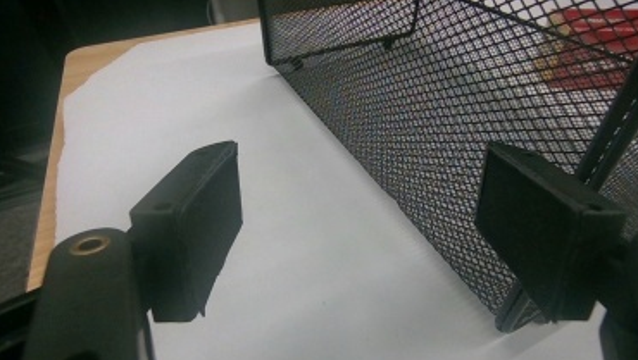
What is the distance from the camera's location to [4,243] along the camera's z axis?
3.831 feet

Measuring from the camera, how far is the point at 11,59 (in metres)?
1.289

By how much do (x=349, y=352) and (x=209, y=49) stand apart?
377 millimetres

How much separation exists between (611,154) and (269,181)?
192 mm

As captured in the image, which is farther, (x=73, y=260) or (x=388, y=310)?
(x=388, y=310)

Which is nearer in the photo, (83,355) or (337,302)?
(83,355)

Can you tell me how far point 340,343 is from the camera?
16.7 centimetres

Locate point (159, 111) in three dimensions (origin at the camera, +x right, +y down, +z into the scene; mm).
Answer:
(-137, -59, 328)

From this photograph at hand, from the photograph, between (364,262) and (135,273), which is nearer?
(135,273)

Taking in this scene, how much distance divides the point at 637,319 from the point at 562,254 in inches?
0.63

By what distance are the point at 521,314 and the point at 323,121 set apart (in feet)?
0.663

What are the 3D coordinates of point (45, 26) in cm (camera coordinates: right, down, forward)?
(-92.9, -52.3, 130.7)

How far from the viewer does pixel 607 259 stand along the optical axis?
70 mm

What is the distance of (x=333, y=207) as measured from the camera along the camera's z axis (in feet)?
0.759

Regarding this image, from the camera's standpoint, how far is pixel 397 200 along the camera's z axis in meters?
0.231

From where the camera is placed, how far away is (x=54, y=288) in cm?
6.3

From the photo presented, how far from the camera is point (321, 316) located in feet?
0.581

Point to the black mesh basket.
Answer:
(490, 100)
